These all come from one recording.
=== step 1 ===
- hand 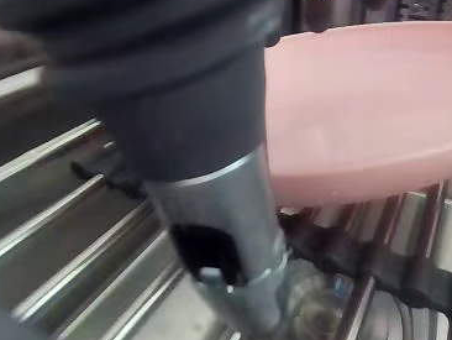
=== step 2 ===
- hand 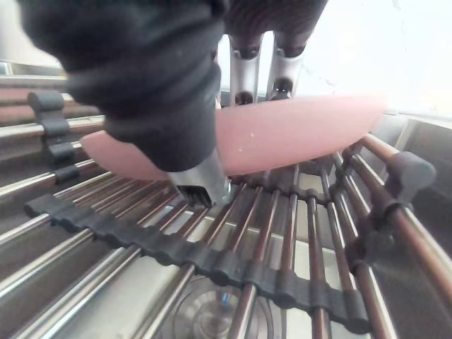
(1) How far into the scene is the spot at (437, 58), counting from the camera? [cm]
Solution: The camera depth at the spot at (437, 58) is 30.2 cm.
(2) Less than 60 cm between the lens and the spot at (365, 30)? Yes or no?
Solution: Yes.
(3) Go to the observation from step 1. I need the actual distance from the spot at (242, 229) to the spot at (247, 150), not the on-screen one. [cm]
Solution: The real-world distance between the spot at (242, 229) and the spot at (247, 150) is approximately 1.4 cm.
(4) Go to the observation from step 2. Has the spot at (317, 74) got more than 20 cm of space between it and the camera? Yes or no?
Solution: Yes.
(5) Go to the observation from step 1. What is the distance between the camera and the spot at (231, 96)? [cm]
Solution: Looking through the camera, the spot at (231, 96) is about 5.4 cm away.
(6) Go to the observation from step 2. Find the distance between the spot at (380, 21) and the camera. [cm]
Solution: The spot at (380, 21) appears at a camera distance of 31.6 cm.
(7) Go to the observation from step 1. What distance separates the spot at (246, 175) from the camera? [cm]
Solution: The estimated depth of the spot at (246, 175) from the camera is 6.2 cm.
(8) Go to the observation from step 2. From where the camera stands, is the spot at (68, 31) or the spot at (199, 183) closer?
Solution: Of the spot at (68, 31) and the spot at (199, 183), the one in front from the camera's view is the spot at (68, 31).
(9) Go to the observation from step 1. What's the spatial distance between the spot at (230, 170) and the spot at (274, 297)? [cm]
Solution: Between the spot at (230, 170) and the spot at (274, 297), the distance is 3.2 cm.
